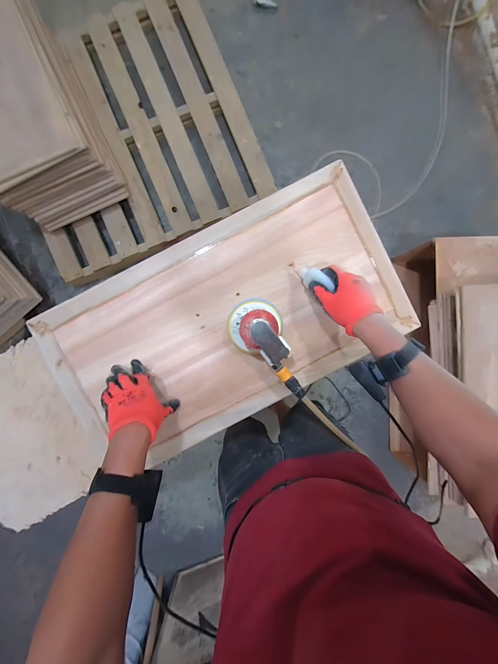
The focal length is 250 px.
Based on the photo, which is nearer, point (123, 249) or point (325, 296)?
point (325, 296)

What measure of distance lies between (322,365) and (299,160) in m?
1.230

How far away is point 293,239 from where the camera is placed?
526 mm

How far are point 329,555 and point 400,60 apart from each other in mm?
2024

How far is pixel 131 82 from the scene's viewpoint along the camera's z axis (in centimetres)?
119.0

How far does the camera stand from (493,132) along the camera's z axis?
1.330m

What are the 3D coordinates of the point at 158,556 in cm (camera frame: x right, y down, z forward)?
(-48.2, 119.3, 131.0)

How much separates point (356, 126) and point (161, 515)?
7.741 feet

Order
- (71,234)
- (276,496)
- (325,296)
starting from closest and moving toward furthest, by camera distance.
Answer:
(276,496) < (325,296) < (71,234)

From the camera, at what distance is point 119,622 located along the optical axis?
0.874 ft

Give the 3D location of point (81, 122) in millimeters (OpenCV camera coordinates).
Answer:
(-642, -804, 946)

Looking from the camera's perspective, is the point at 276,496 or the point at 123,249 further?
the point at 123,249

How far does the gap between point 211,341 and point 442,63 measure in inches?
74.84

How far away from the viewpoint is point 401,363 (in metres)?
0.358

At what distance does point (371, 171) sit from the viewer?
48.20 inches

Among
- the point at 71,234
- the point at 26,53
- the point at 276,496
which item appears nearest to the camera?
the point at 276,496

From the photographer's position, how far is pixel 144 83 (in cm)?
118.5

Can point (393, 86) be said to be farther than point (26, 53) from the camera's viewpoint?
Yes

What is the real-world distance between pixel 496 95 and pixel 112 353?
2.176m

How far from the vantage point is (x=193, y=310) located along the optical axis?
1.714 ft

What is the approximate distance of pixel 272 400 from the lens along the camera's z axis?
534mm

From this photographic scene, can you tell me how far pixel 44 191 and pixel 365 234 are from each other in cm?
119.1

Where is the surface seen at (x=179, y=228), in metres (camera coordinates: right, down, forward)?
(-0.341, -0.506, 1.209)
